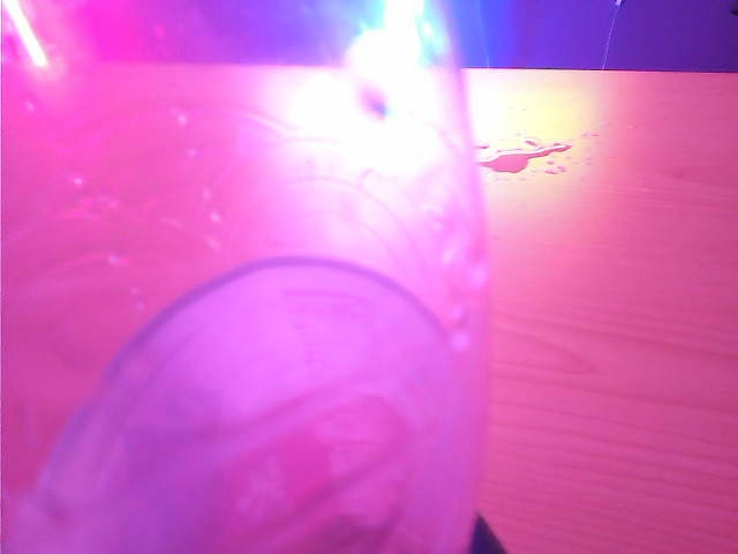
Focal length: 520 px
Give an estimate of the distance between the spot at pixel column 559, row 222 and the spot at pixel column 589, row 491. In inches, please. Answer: roughly 7.0 inches
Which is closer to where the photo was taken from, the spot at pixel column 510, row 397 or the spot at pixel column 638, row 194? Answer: the spot at pixel column 510, row 397
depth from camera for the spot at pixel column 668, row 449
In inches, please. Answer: roughly 8.2 inches
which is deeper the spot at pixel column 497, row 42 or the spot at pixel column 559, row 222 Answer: the spot at pixel column 497, row 42
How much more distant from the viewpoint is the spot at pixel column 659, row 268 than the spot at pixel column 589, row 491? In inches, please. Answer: roughly 3.5 inches
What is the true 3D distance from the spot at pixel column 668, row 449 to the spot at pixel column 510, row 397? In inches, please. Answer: roughly 2.5 inches
